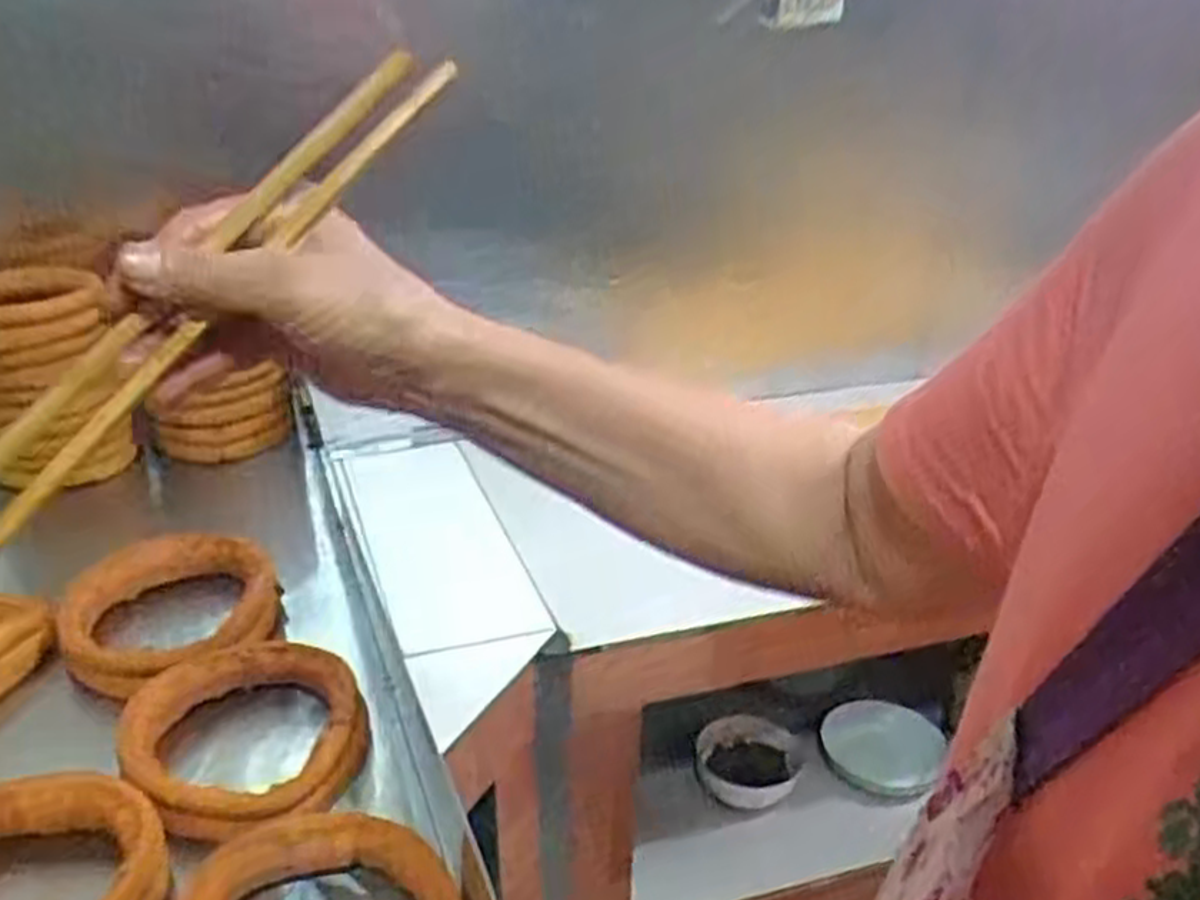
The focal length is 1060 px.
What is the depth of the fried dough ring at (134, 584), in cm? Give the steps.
Endpoints: (59, 652), (271, 560)
Physical size ≈ 19.0 cm
Size in pixels = √((271 - 59)² + (652 - 560)²) = 231 px
Depth = focal length × physical size / size in pixels = 1060 × 19.0 / 231 = 87.2 cm
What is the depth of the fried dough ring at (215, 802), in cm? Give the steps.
Endpoints: (115, 742), (369, 742)
Physical size ≈ 17.3 cm
Size in pixels = 369 - 115 = 254 px
Depth = focal length × physical size / size in pixels = 1060 × 17.3 / 254 = 72.2 cm
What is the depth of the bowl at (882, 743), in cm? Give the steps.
Endpoints: (819, 747), (947, 747)
Physical size ≈ 17.8 cm
Size in pixels = 947 - 819 = 128 px
Depth = focal length × physical size / size in pixels = 1060 × 17.8 / 128 = 147.4 cm
